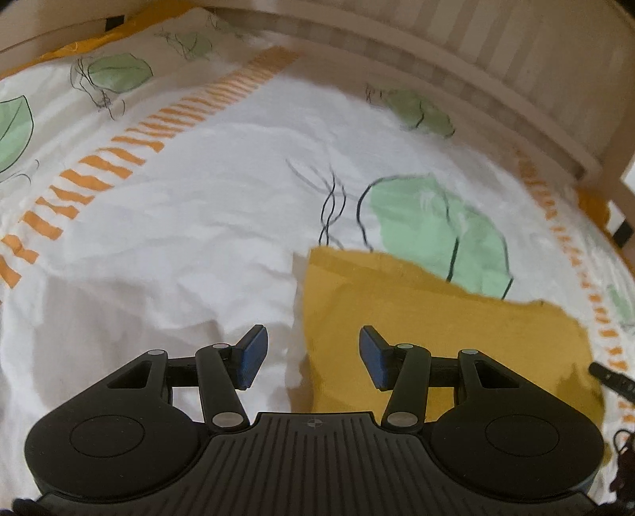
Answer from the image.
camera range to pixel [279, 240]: 28.1 centimetres
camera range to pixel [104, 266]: 20.0 centimetres
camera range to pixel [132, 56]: 40.0 centimetres
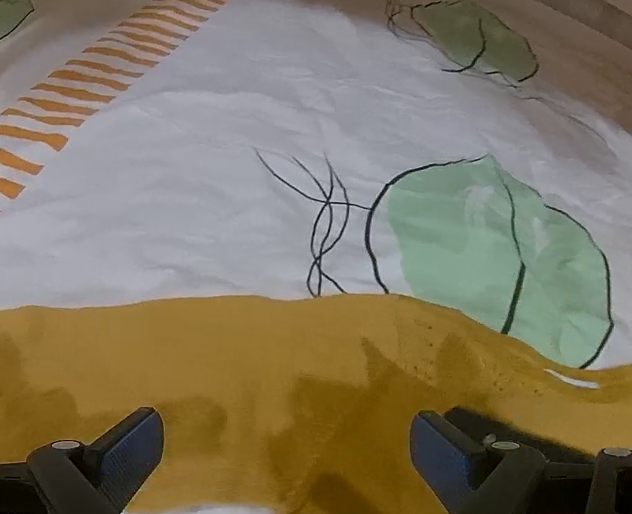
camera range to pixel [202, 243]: 35.7 centimetres
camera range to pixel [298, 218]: 40.7 centimetres
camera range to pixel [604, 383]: 34.4 centimetres
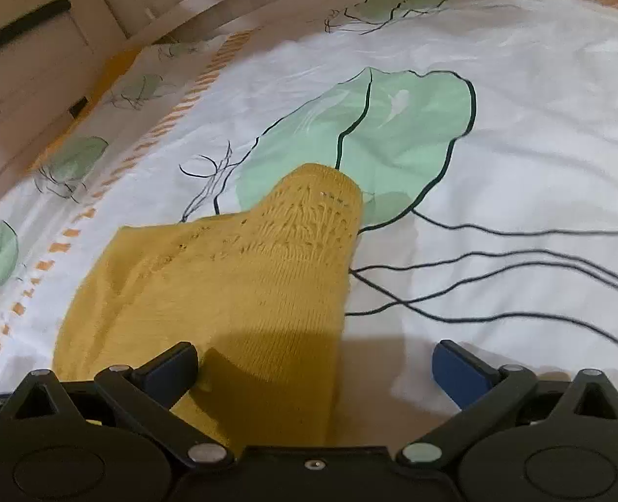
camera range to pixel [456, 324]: 13.5 centimetres
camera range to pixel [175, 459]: 5.4 centimetres
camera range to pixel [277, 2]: 83.7 centimetres
